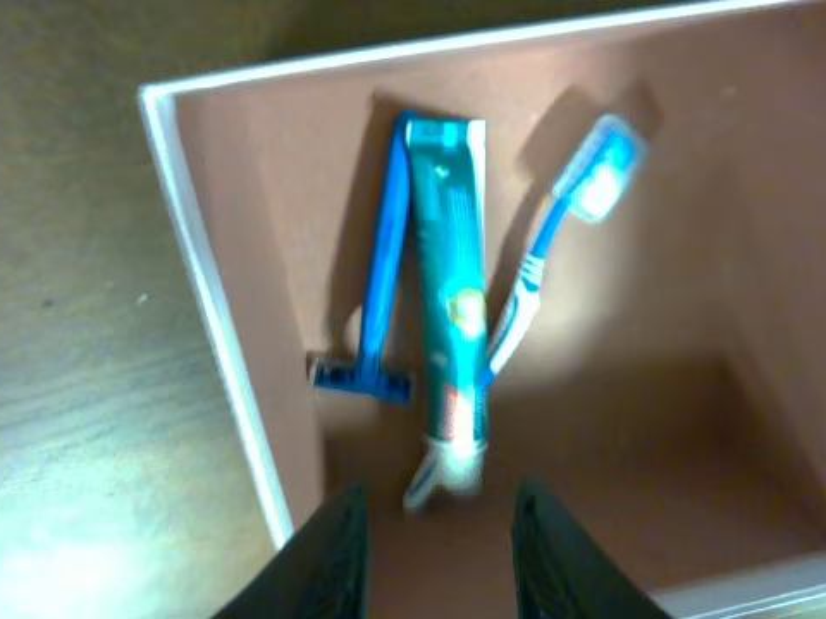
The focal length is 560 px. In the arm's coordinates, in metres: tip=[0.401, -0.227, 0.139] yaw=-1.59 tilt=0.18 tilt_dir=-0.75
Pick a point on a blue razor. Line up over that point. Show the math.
Blue razor: pixel (362, 377)
Going straight down, the gripper lands at: (401, 286)
Offset right in the image ≈ -0.017 m
Offset up in the image ≈ -0.040 m
Image right, in the arm's axes = (cos(yaw), sin(yaw)) = (cos(-1.59), sin(-1.59)) = (-0.019, -1.000)
Image up, in the arm's axes = (-sin(yaw), cos(yaw)) = (1.000, -0.019)
Move = offset right * image right + offset up * image up = -0.017 * (-0.019, -1.000) + (-0.040) * (1.000, -0.019) = (-0.040, 0.018) m
New position = tip + move = (0.401, -0.227) + (-0.040, 0.018) = (0.361, -0.209) m
Length of the move = sqrt((-0.040)^2 + 0.018^2) = 0.044 m
Lined up before moving (within 0.02 m)? 0.044 >= 0.02, so no
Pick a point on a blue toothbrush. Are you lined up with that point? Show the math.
Blue toothbrush: pixel (594, 179)
Going straight down, the gripper lands at: (401, 286)
Offset right in the image ≈ 0.077 m
Offset up in the image ≈ 0.042 m
Image right, in the arm's axes = (cos(yaw), sin(yaw)) = (cos(-1.59), sin(-1.59)) = (-0.019, -1.000)
Image up, in the arm's axes = (-sin(yaw), cos(yaw)) = (1.000, -0.019)
Move = offset right * image right + offset up * image up = 0.077 * (-0.019, -1.000) + 0.042 * (1.000, -0.019) = (0.041, -0.078) m
New position = tip + move = (0.401, -0.227) + (0.041, -0.078) = (0.442, -0.305) m
Length of the move = sqrt(0.041^2 + (-0.078)^2) = 0.088 m
Lined up (within 0.02 m)? 0.088 >= 0.02, so no
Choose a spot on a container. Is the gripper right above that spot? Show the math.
Container: pixel (709, 389)
Going straight down, the gripper lands at: (401, 286)
Offset right in the image ≈ 0.147 m
Offset up in the image ≈ -0.056 m
Image right, in the arm's axes = (cos(yaw), sin(yaw)) = (cos(-1.59), sin(-1.59)) = (-0.019, -1.000)
Image up, in the arm's axes = (-sin(yaw), cos(yaw)) = (1.000, -0.019)
Move = offset right * image right + offset up * image up = 0.147 * (-0.019, -1.000) + (-0.056) * (1.000, -0.019) = (-0.059, -0.146) m
New position = tip + move = (0.401, -0.227) + (-0.059, -0.146) = (0.342, -0.373) m
Length of the move = sqrt((-0.059)^2 + (-0.146)^2) = 0.157 m
Lined up (within 0.02 m)? 0.157 >= 0.02, so no
